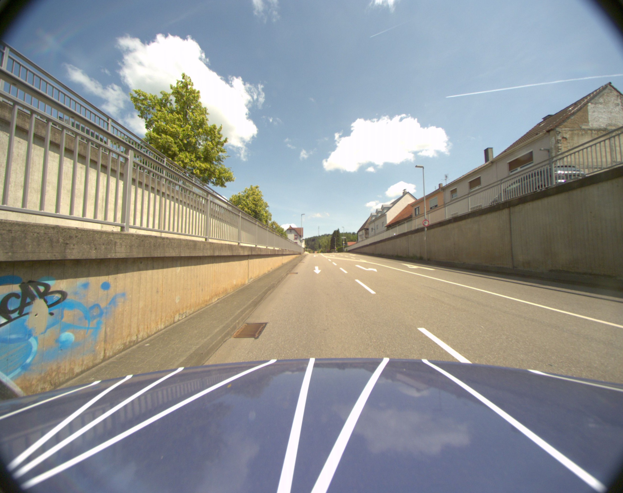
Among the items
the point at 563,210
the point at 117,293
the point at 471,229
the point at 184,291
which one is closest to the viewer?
the point at 117,293

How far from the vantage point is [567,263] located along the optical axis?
8.57 metres

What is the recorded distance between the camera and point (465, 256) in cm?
1436

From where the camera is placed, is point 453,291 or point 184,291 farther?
point 453,291

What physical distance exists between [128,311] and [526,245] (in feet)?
47.6

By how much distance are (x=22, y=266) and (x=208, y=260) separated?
10.9 ft

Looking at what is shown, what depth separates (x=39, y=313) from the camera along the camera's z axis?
211cm

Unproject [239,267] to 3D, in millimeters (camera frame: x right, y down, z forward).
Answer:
(-2600, 659, 7741)

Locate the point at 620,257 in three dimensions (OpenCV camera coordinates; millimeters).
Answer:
(9967, 275, 7093)

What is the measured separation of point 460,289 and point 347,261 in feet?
55.5

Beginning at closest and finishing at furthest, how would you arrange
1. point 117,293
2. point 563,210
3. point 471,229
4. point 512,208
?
point 117,293
point 563,210
point 512,208
point 471,229

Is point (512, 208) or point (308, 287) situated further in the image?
point (512, 208)

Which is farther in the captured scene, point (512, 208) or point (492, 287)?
point (512, 208)

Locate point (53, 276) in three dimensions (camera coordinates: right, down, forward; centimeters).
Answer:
(-253, 27, 214)

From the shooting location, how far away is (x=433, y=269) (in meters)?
14.6

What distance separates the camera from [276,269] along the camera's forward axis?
1543 centimetres

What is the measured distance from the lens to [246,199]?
91.3ft

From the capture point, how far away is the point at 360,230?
72.2 meters

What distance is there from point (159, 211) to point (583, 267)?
13434 mm

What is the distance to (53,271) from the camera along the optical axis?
2142mm

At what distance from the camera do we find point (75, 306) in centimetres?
243

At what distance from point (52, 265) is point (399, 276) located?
1250 centimetres

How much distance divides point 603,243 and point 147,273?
13.2 metres
